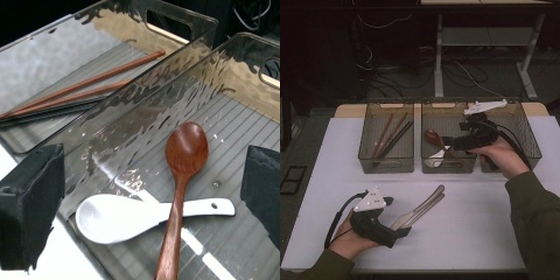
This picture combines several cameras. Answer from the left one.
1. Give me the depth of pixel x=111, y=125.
21.5 centimeters.
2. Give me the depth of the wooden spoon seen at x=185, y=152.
24.9 centimeters.
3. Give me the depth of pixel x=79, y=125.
20.1 centimeters.
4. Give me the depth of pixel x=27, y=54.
30.3 centimeters.
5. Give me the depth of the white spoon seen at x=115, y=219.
21.3 centimeters.
